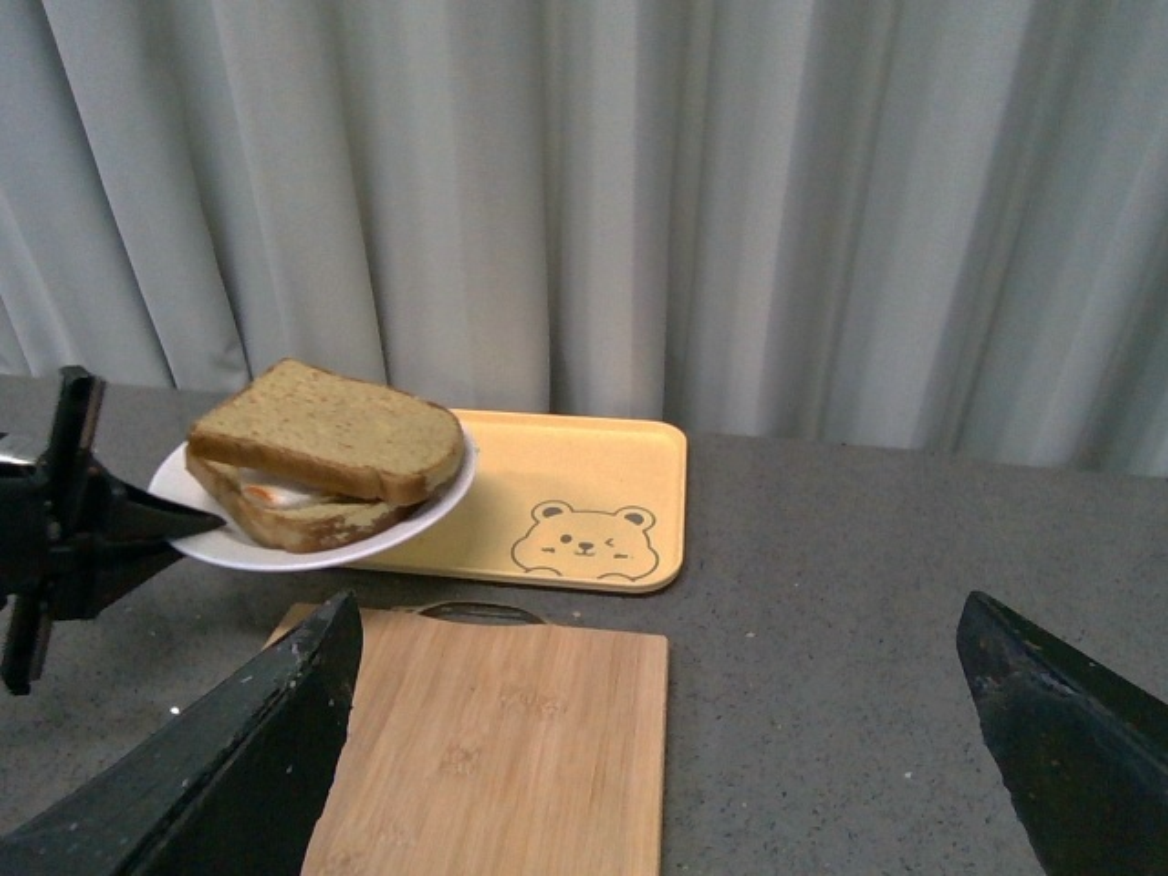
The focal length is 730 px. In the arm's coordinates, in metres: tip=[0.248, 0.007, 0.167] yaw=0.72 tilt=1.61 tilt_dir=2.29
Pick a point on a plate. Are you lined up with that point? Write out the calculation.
Plate: pixel (429, 513)
Where the gripper would land if lowered vertically: below the picture
Gap right in the picture ≈ -0.108 m
Gap up in the picture ≈ 0.293 m
Picture right, in the arm's axes = (cos(yaw), sin(yaw)) = (cos(0.72), sin(0.72)) = (0.752, 0.659)
Picture up, in the arm's axes = (-sin(yaw), cos(yaw)) = (-0.659, 0.752)
Move = gap right * picture right + gap up * picture up = -0.108 * (0.752, 0.659) + 0.293 * (-0.659, 0.752) = (-0.274, 0.149) m
Goal = tip + move = (0.248, 0.007) + (-0.274, 0.149) = (-0.026, 0.156) m
Distance to move = sqrt((-0.274)^2 + 0.149^2) = 0.312 m
Lined up (within 0.02 m)? 0.312 >= 0.02, so no
